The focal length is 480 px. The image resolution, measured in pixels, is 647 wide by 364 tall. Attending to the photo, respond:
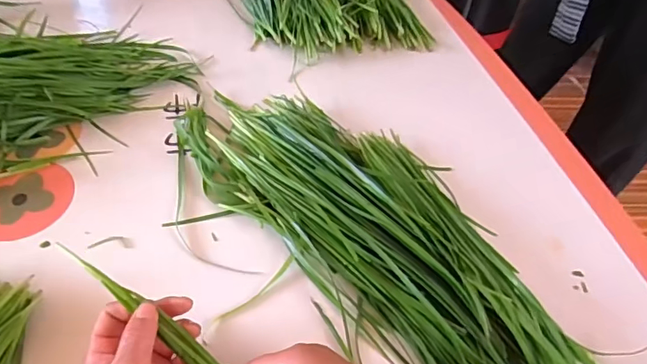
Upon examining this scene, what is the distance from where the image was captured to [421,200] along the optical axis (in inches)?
17.34

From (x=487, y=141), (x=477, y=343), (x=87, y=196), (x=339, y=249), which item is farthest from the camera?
(x=487, y=141)

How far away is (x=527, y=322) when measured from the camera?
37.0cm

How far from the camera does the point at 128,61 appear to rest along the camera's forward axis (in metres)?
0.584

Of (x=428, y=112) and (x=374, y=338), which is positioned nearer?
(x=374, y=338)

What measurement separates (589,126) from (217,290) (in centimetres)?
103.1

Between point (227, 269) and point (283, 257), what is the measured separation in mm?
49

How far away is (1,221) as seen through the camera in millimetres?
417

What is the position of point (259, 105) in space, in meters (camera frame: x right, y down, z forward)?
(-0.069, -0.080, 0.508)

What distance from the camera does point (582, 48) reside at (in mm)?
1110

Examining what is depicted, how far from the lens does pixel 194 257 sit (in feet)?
1.357

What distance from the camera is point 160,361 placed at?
0.327 metres

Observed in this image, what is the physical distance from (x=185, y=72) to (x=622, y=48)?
877 millimetres

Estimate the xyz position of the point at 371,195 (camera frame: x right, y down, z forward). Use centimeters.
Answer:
(4.2, 1.2, 43.1)

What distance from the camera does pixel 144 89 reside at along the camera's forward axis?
55.8 centimetres

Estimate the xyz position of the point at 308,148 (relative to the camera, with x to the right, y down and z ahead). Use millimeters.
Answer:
(-15, -32, 463)

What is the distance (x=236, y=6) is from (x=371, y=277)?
489 mm

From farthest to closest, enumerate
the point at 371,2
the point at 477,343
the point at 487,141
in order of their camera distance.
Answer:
the point at 371,2
the point at 487,141
the point at 477,343

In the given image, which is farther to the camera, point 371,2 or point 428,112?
point 371,2

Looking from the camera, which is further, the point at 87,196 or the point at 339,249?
the point at 87,196

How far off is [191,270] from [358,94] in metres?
0.304

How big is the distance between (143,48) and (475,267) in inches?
18.92

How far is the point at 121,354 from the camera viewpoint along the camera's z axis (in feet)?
0.940
